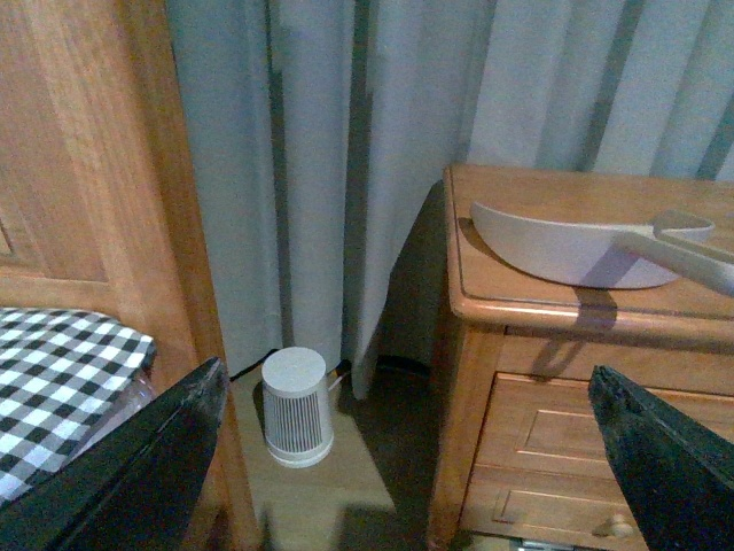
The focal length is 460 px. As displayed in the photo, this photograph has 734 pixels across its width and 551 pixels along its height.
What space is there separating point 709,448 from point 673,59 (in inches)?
28.34

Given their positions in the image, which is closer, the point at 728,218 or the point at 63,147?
the point at 63,147

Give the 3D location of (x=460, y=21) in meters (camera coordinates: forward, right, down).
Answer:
(0.637, 0.132, -0.365)

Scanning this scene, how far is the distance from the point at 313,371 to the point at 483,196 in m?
0.408

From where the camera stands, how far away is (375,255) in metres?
0.773

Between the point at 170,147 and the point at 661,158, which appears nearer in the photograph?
the point at 170,147

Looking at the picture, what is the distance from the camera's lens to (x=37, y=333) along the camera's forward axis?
0.320 meters

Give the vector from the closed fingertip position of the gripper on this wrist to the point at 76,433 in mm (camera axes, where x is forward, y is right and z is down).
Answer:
(155, -173, 64)

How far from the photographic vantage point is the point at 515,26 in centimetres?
62.4

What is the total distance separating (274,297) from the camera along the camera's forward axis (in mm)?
905

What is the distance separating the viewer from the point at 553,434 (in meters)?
0.487

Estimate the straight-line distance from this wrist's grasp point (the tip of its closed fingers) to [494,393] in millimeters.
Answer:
395

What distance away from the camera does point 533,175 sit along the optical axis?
710mm

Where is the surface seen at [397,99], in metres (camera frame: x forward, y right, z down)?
(0.641, 0.043, -0.257)

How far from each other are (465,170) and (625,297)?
363 millimetres

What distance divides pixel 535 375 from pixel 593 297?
96mm

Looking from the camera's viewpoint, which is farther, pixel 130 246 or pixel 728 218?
pixel 728 218

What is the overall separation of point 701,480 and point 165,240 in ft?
1.035

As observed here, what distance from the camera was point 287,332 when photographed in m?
0.935

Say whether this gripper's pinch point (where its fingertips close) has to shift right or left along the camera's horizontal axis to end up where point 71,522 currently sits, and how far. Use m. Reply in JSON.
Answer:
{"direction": "left", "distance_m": 0.048}

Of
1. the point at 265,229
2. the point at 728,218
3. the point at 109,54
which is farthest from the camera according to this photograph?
the point at 265,229

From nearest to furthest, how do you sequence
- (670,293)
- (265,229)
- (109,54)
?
(109,54) < (670,293) < (265,229)

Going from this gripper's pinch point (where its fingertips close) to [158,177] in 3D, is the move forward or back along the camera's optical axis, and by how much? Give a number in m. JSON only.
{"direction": "forward", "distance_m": 0.197}

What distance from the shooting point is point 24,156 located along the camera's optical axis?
0.977 feet

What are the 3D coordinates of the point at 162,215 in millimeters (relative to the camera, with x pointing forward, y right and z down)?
(306, -137, -45)

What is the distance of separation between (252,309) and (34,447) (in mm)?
635

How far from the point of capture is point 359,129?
2.375 ft
